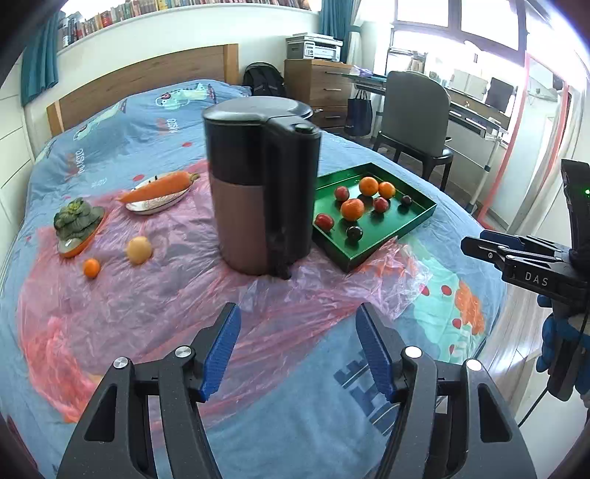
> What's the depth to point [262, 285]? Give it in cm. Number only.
32
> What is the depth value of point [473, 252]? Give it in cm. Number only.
16
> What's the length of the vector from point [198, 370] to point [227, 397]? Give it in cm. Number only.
19
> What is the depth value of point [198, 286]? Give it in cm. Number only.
31
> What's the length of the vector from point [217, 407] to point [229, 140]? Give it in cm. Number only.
29
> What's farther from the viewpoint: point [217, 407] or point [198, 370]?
point [217, 407]
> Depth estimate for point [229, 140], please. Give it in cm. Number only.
20
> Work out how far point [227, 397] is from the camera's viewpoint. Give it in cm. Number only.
21
